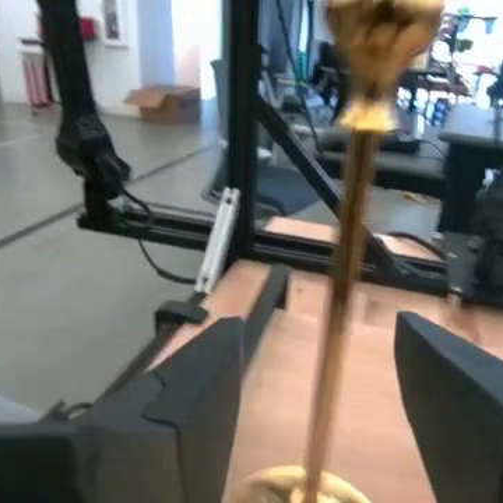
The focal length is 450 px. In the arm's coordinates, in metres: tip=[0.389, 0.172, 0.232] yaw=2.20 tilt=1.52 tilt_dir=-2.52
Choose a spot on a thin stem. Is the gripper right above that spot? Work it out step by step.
Thin stem: at (347, 210)
Going straight down, the gripper lands at: (323, 330)
Offset right in the image ≈ 0.003 m
Offset up in the image ≈ 0.008 m
Image right, in the arm's axes = (cos(yaw), sin(yaw)) = (cos(2.20), sin(2.20)) = (-0.589, 0.808)
Image up, in the arm's axes = (-sin(yaw), cos(yaw)) = (-0.808, -0.589)
Move = offset right · image right + offset up · image up = 0.003 · (-0.589, 0.808) + 0.008 · (-0.808, -0.589) = (-0.008, -0.002) m
New position = tip + move = (0.389, 0.172) + (-0.008, -0.002) = (0.381, 0.170) m
Length of the move = √((-0.008)² + (-0.002)²) = 0.008 m
Lined up (within 0.02 m)? 0.008 < 0.02, so yes
